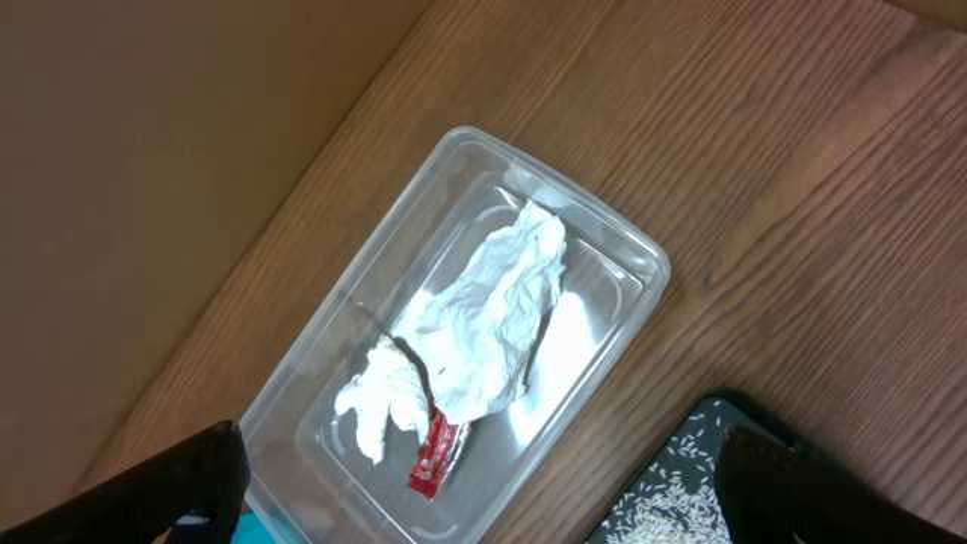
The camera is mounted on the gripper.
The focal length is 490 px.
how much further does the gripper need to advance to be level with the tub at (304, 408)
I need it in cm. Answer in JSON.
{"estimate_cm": 28.0}

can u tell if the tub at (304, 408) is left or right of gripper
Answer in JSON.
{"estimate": "left"}

